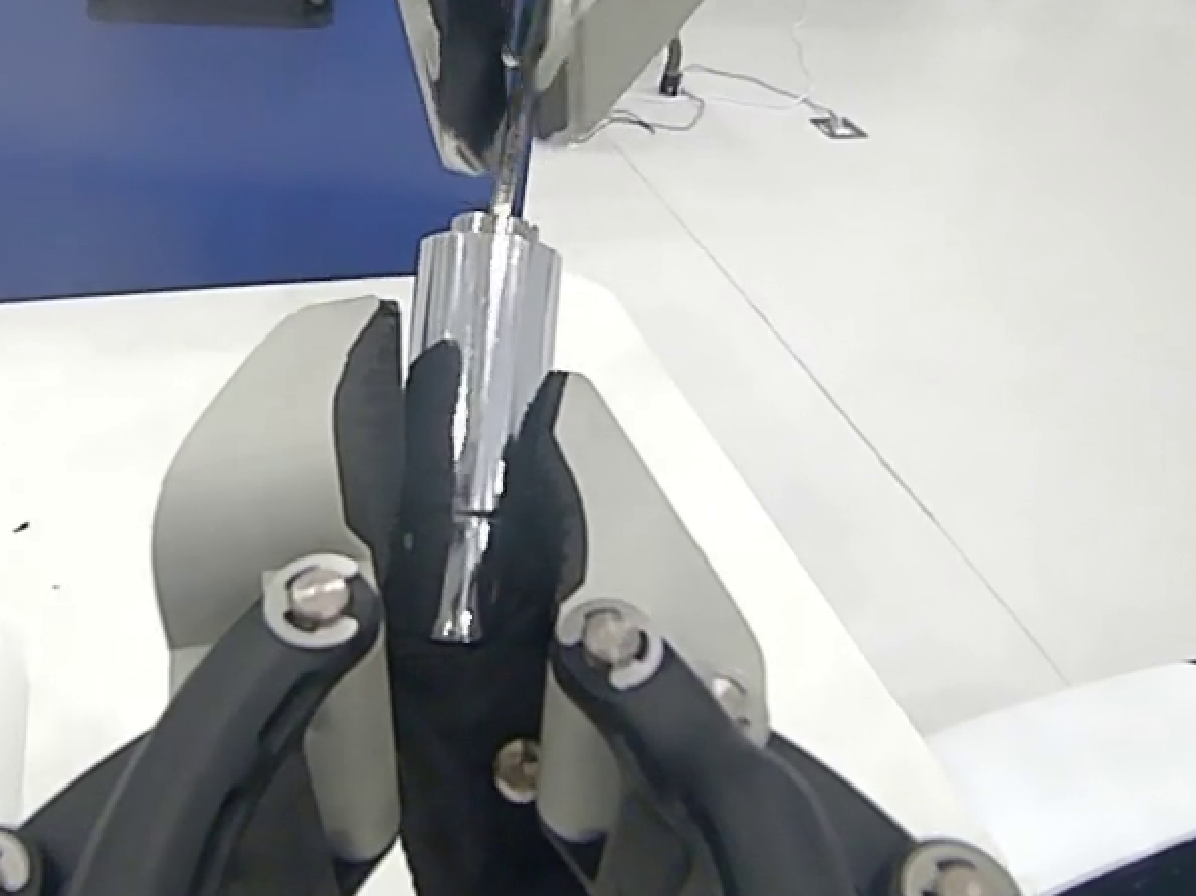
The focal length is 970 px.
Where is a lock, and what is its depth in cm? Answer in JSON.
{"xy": [485, 362], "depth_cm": 11.2}
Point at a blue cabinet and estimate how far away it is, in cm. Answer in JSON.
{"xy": [145, 85], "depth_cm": 58.5}
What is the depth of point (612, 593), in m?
0.09
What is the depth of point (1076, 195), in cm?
237.0
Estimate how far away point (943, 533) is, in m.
1.41
